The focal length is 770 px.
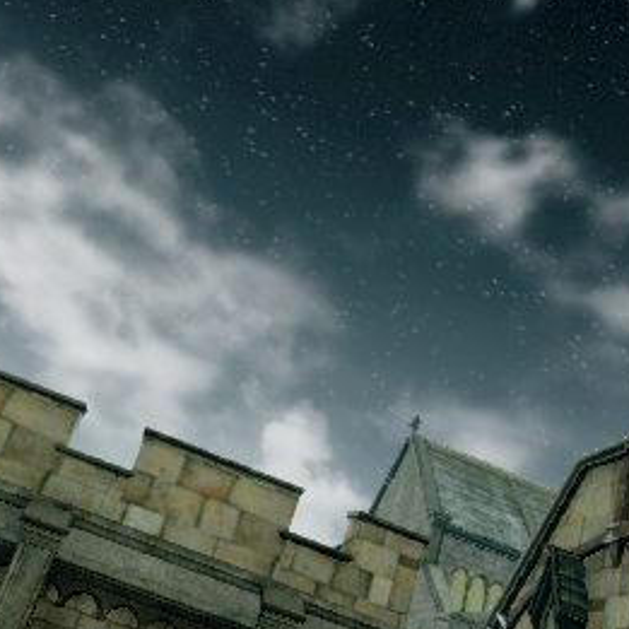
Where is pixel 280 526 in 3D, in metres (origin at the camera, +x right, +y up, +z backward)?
(-0.53, -3.29, -11.32)

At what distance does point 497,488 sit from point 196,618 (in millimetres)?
33771

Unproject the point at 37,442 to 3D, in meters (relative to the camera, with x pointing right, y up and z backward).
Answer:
(-4.01, -1.91, -10.76)

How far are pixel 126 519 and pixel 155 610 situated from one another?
1360 millimetres

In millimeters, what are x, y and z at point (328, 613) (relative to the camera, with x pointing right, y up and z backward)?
(197, -4448, -10841)

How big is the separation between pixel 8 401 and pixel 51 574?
2576 mm

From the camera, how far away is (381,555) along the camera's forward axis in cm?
1160

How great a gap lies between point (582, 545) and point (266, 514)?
713 cm

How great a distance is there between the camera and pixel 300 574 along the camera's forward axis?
1108 cm

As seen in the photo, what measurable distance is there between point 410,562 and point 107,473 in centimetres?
485

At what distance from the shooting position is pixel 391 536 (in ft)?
38.6

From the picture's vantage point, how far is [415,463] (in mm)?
39618

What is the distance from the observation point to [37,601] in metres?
9.87

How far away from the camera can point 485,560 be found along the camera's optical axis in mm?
35730

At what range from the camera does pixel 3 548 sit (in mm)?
10095

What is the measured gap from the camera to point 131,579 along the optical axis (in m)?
10.3

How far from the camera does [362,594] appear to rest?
11.2 meters

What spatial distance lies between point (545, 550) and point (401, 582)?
6046 mm
